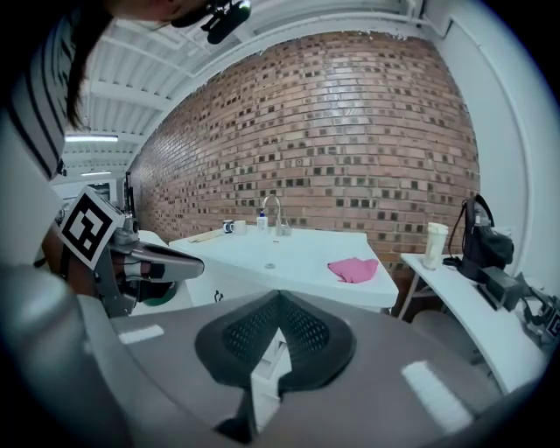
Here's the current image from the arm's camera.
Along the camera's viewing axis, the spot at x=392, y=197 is 59.6 centimeters out.
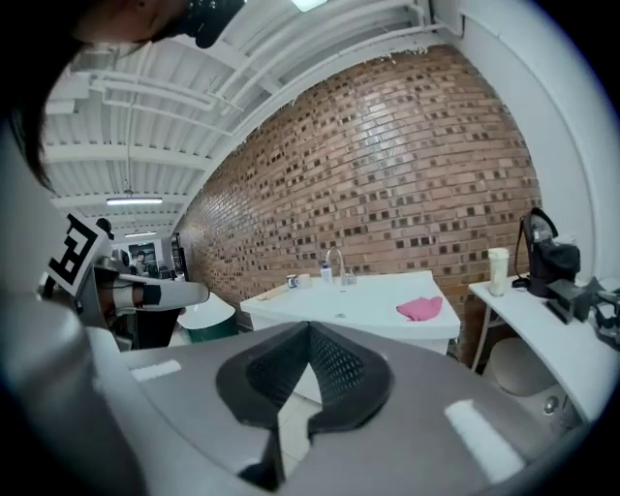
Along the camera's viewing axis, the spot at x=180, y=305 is 11.9 centimeters out.
